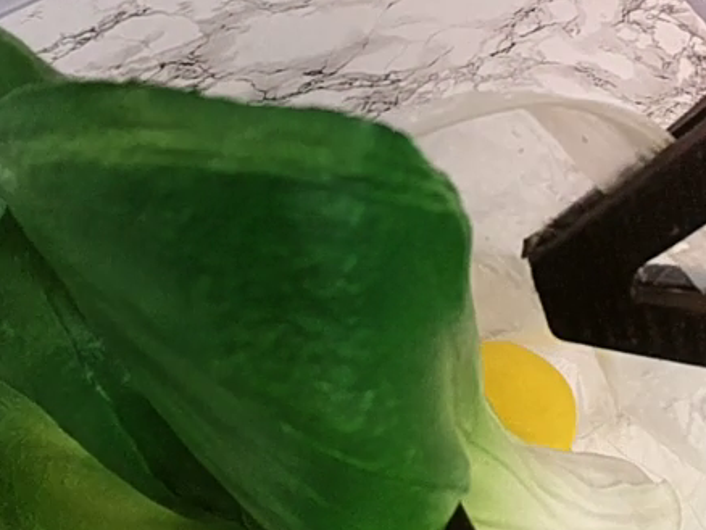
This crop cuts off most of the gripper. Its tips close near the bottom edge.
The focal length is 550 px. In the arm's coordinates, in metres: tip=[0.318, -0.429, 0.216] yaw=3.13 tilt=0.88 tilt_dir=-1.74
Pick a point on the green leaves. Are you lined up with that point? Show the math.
Green leaves: pixel (221, 313)
Spot straight below the gripper: (397, 509)
Gap right in the image ~ -0.029 m
Gap up in the image ~ 0.028 m
Image right, in the arm's axes = (cos(yaw), sin(yaw)) = (cos(3.13), sin(3.13)) = (-1.000, 0.012)
Image up, in the arm's axes = (-sin(yaw), cos(yaw)) = (-0.012, -1.000)
Move = gap right * image right + gap up * image up = -0.029 * (-1.000, 0.012) + 0.028 * (-0.012, -1.000) = (0.029, -0.028) m
Goal = tip + move = (0.318, -0.429) + (0.029, -0.028) = (0.347, -0.457) m
Length of the move = sqrt(0.029**2 + (-0.028)**2) = 0.040 m
Lined up (within 0.02 m)? 0.040 >= 0.02, so no
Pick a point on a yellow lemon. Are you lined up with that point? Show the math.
Yellow lemon: pixel (527, 393)
Spot straight below the gripper: (397, 509)
Gap right in the image ~ 0.095 m
Gap up in the image ~ 0.041 m
Image right, in the arm's axes = (cos(yaw), sin(yaw)) = (cos(3.13), sin(3.13)) = (-1.000, 0.012)
Image up, in the arm's axes = (-sin(yaw), cos(yaw)) = (-0.012, -1.000)
Move = gap right * image right + gap up * image up = 0.095 * (-1.000, 0.012) + 0.041 * (-0.012, -1.000) = (-0.095, -0.040) m
Goal = tip + move = (0.318, -0.429) + (-0.095, -0.040) = (0.223, -0.469) m
Length of the move = sqrt((-0.095)**2 + (-0.040)**2) = 0.103 m
Lined up (within 0.02 m)? 0.103 >= 0.02, so no
